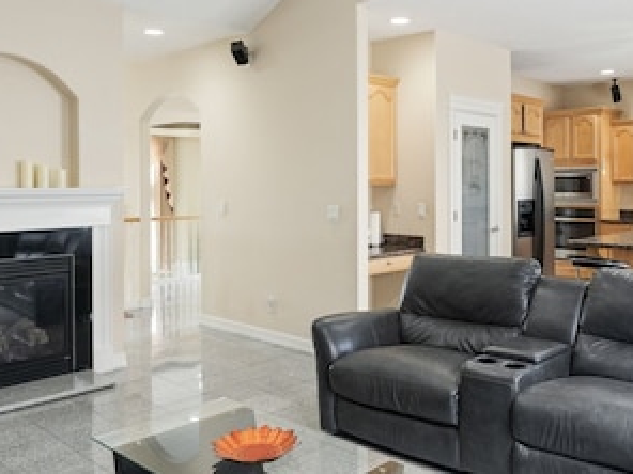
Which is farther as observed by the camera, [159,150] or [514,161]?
[159,150]

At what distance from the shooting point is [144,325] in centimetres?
689

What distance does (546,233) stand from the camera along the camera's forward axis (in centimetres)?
688

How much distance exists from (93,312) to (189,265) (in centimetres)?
477

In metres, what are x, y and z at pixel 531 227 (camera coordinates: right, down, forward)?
(2.32, -0.10, 6.74)

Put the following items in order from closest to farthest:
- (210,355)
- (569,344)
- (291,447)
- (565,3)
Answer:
(291,447), (569,344), (565,3), (210,355)

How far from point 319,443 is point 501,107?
4.69 m

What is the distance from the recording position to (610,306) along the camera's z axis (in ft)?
10.3

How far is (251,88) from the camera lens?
6081 mm

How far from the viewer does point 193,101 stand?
6823 millimetres

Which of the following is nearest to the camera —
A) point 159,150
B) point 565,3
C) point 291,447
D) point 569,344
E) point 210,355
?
point 291,447

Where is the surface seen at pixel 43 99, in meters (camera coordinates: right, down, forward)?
(-2.00, -1.05, 5.09)

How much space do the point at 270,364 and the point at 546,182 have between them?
3.64 metres

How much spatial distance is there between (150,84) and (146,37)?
3.81 ft

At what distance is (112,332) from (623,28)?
497 centimetres

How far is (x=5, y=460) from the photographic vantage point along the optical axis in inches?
146

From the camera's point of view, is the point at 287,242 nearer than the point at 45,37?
No

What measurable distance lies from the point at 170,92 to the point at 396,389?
4882mm

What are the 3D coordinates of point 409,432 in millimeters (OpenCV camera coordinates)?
(476, 962, 3274)

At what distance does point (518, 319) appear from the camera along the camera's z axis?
139 inches

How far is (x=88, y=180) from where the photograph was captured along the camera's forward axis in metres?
5.19

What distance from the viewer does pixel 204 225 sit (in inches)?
266

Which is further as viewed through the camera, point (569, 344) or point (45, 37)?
point (45, 37)
